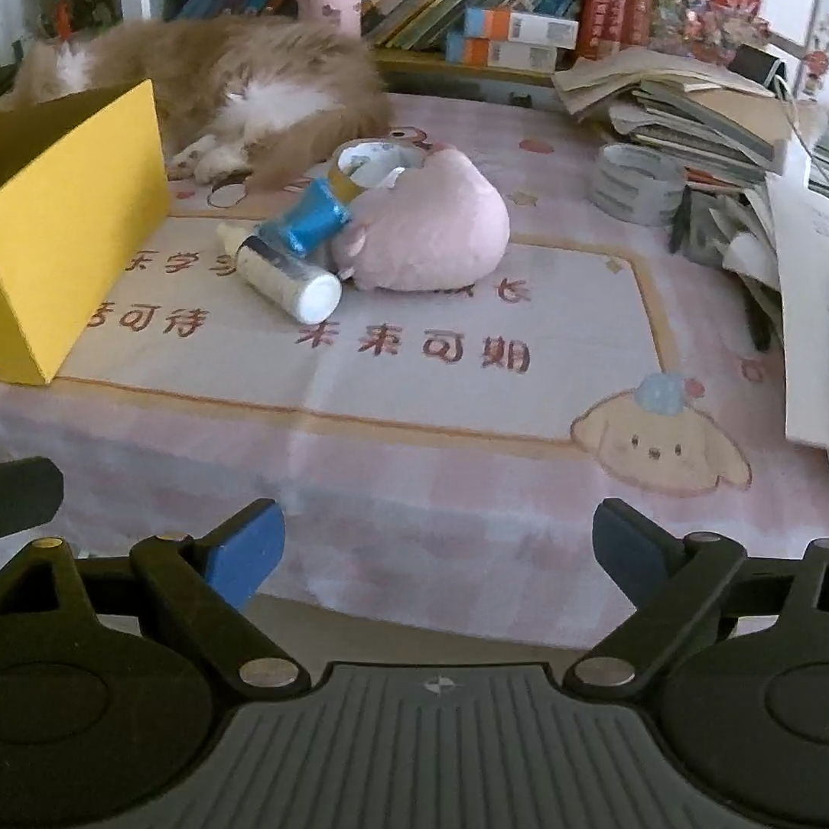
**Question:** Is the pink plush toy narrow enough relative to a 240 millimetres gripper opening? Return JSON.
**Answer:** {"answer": true}

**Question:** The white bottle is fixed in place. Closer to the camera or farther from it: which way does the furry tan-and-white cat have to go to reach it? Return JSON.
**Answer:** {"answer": "closer"}

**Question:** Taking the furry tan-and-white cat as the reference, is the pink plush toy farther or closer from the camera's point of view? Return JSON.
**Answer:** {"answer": "closer"}

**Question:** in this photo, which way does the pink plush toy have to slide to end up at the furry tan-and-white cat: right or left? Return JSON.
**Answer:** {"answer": "left"}

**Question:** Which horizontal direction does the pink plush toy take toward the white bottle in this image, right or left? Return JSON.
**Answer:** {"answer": "left"}

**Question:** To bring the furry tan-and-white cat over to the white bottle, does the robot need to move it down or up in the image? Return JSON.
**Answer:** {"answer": "down"}

